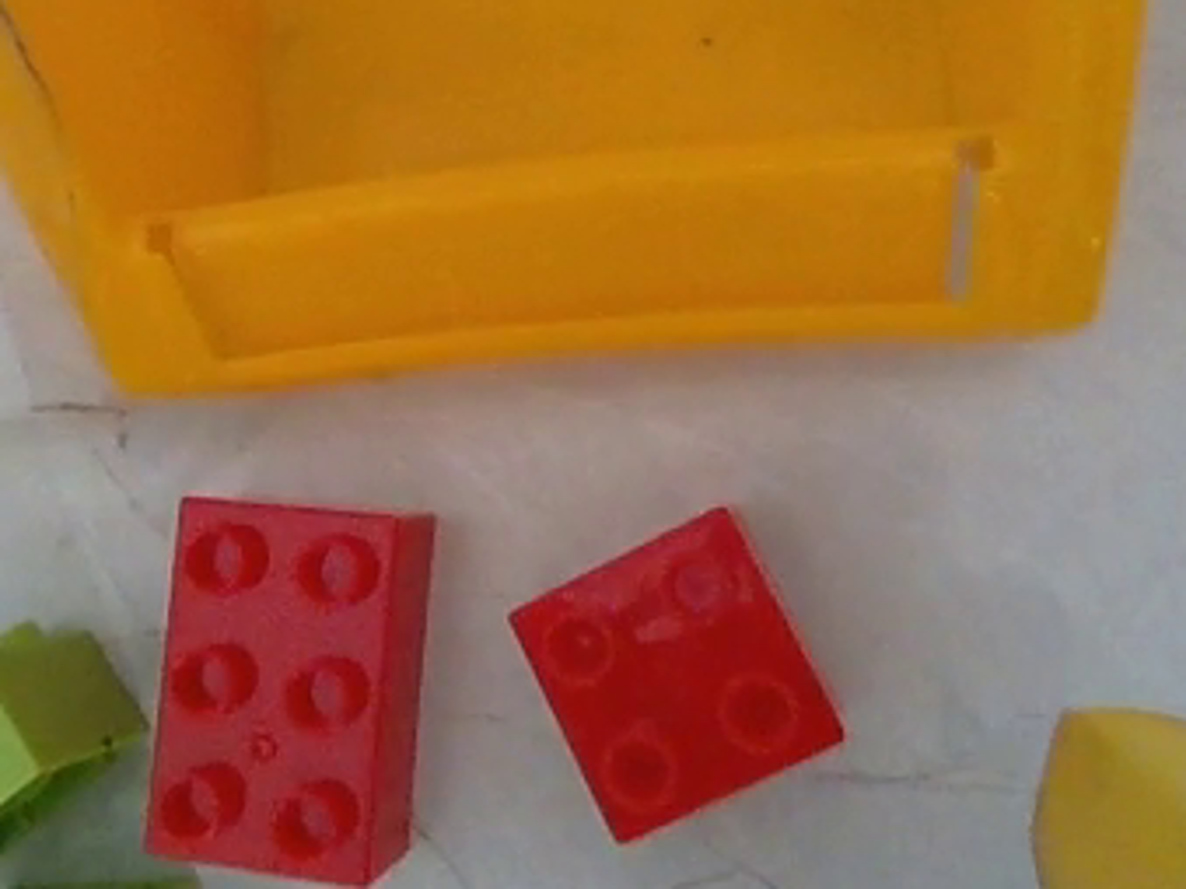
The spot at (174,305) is 5 cm above the table.
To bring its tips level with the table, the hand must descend 10 cm.
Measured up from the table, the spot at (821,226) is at 4 cm.
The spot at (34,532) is 0 cm above the table.
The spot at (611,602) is 2 cm above the table.
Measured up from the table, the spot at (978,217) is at 4 cm.
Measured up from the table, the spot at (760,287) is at 4 cm.
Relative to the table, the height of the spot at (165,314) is 4 cm.
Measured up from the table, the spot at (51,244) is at 5 cm.
